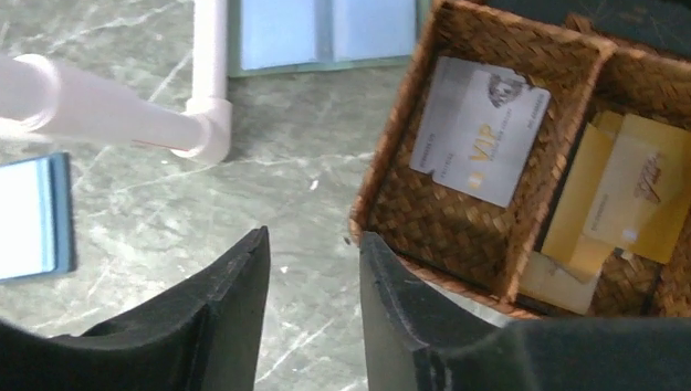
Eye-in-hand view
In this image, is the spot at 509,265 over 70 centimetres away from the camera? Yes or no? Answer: no
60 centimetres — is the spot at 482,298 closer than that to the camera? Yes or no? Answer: yes
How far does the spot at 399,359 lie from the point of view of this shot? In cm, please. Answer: approx. 6.8 centimetres
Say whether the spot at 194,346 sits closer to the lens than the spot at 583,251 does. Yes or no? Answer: yes
